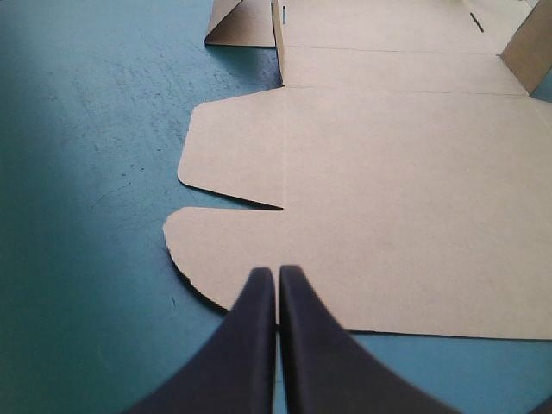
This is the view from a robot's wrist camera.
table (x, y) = (78, 172)
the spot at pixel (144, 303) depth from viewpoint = 304 mm
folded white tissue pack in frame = N
